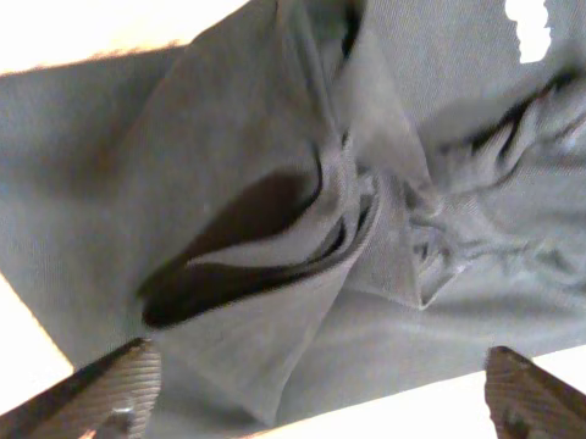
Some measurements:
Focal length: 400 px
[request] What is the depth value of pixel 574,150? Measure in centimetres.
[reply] 14.1 cm
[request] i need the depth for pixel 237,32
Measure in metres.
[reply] 0.144 m
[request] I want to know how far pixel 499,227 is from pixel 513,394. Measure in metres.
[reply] 0.099 m
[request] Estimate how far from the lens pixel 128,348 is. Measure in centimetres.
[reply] 8.8 cm
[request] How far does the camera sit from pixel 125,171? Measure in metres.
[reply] 0.167 m
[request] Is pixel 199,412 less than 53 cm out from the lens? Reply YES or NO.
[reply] YES
